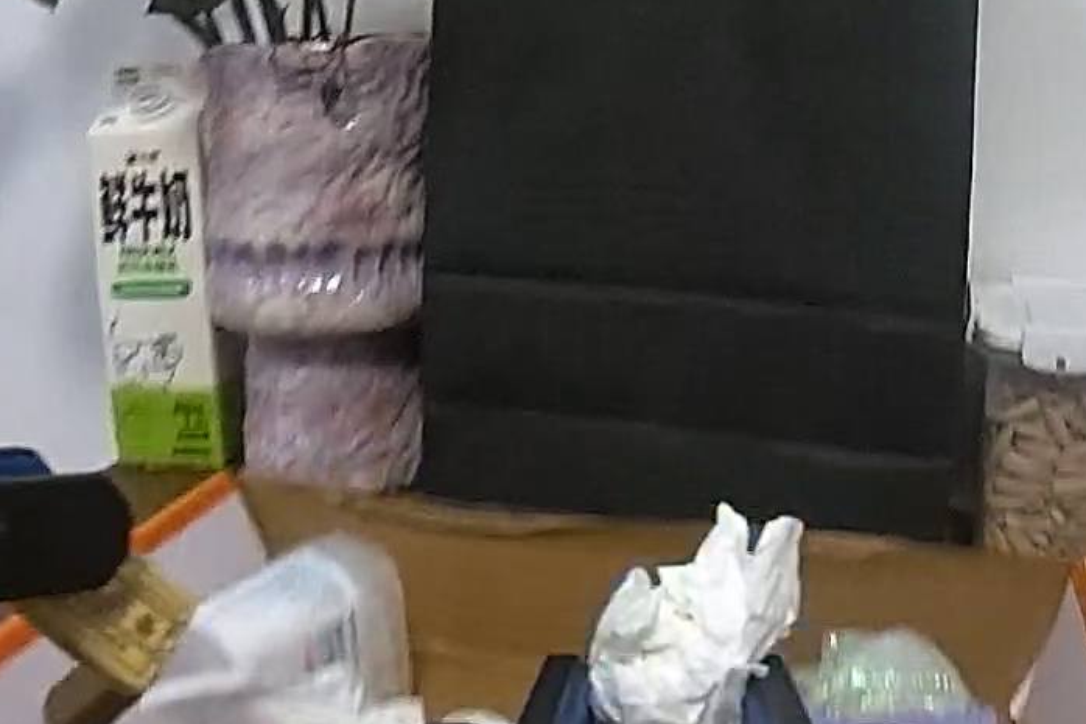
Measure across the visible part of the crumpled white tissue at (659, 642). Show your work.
Real size ≈ 2.0 cm
Opposite edges: (599, 617), (748, 681)
Size in pixels = √((748 - 599)² + (681 - 617)²) = 162 px
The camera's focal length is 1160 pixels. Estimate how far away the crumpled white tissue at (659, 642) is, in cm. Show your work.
Distance from the camera = focal length · real size / size in pixels = 1160 · 2.0 / 162 = 14.3 cm
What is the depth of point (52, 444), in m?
0.799
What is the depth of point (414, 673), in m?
0.433
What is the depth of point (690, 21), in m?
0.481
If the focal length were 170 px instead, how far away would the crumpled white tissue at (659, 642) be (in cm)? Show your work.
Distance from the camera = focal length · real size / size in pixels = 170 · 2.0 / 162 = 2.1 cm
